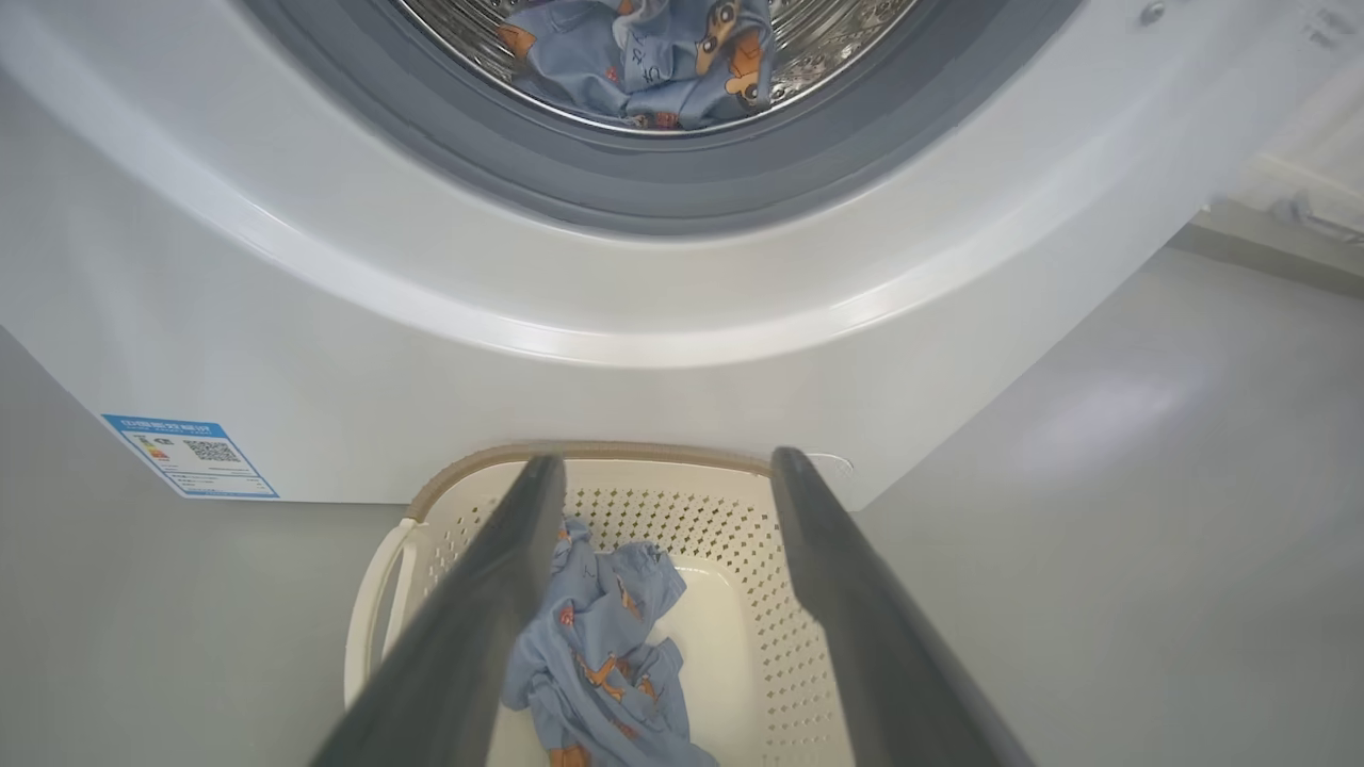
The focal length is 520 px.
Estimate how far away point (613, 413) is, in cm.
32.8
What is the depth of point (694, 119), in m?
0.27
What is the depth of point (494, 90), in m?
0.25
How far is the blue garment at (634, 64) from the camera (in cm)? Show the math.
Actual size ≈ 12.4 cm
Endpoints: (524, 64), (769, 64)
Apparent size = 769 − 524 = 245 px
Distance from the camera = focal length × actual size / apparent size = 520 × 12.4 / 245 = 26.3 cm
